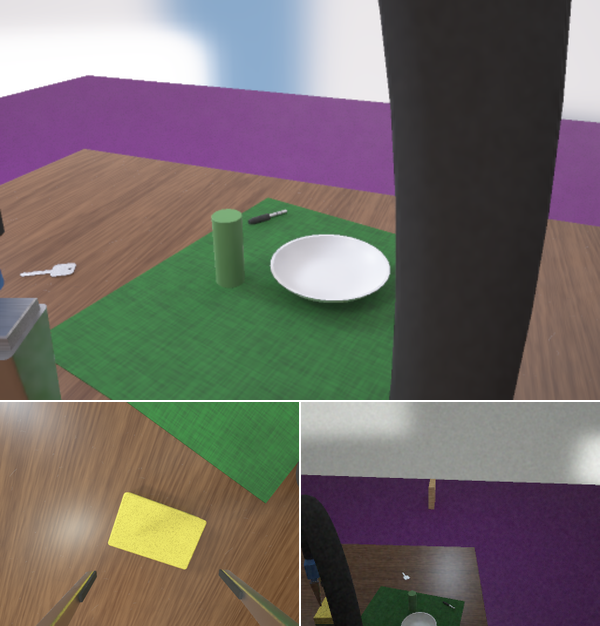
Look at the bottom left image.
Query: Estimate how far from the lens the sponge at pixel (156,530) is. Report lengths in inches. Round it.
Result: 7 in
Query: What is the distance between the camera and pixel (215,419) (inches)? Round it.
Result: 7 in
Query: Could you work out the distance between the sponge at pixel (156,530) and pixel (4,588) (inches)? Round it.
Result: 11 in
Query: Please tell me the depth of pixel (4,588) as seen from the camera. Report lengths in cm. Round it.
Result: 22 cm
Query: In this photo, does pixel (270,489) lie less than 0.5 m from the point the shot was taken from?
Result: Yes
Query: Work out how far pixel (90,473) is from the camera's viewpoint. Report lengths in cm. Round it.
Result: 19 cm
